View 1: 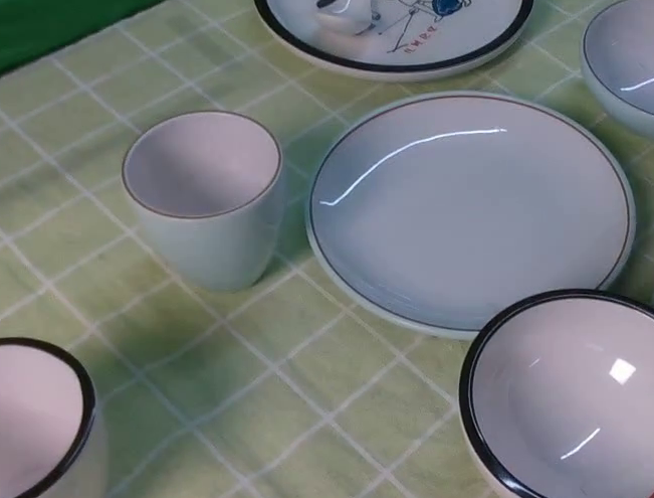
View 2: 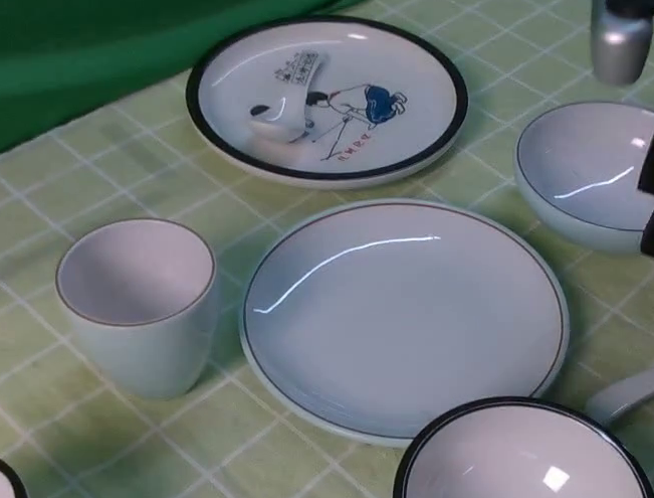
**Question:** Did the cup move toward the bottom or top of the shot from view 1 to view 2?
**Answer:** bottom

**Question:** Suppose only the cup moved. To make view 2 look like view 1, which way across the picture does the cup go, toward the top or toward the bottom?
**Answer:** toward the top

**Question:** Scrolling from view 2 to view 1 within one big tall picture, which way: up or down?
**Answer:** down

